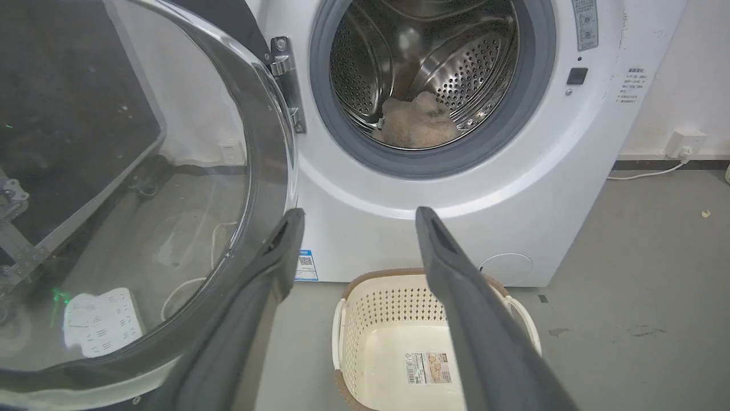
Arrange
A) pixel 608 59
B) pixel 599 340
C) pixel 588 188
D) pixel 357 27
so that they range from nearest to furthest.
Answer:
pixel 608 59 → pixel 588 188 → pixel 599 340 → pixel 357 27

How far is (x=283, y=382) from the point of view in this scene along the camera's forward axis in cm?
53.2

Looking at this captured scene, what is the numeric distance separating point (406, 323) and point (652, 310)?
1.821 ft

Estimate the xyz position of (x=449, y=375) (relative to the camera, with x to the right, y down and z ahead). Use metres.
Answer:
(0.161, 0.333, 0.519)

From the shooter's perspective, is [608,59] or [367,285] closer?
[608,59]

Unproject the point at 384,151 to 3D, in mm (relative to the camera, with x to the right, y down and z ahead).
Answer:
(38, -85, 504)

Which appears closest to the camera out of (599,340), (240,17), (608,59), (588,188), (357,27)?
(240,17)

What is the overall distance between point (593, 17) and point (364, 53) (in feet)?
1.67

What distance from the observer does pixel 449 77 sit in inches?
28.11

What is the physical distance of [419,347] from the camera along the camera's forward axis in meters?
0.56

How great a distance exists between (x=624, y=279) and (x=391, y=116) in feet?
2.30

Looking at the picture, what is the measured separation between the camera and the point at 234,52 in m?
0.22

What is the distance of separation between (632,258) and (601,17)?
0.68m

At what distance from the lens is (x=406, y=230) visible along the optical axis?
1.807ft

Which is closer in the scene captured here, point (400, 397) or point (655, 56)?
point (655, 56)

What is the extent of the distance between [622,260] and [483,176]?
556 mm

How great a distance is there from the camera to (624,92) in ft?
1.20

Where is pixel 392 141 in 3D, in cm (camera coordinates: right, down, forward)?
(7.3, -14.3, 70.2)

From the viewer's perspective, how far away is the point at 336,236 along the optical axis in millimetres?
577

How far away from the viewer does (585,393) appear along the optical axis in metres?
0.48

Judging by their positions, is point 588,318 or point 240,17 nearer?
point 240,17

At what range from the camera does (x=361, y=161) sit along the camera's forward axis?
490 mm

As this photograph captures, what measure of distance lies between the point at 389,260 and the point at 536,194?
30.8 centimetres
